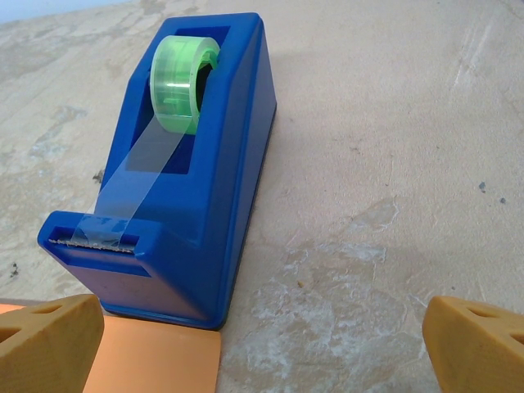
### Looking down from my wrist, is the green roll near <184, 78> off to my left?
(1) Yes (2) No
1

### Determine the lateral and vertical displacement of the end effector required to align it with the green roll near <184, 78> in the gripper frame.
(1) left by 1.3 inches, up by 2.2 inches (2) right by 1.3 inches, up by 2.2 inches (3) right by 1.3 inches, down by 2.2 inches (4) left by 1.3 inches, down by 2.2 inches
1

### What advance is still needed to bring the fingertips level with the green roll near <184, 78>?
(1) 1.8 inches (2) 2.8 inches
2

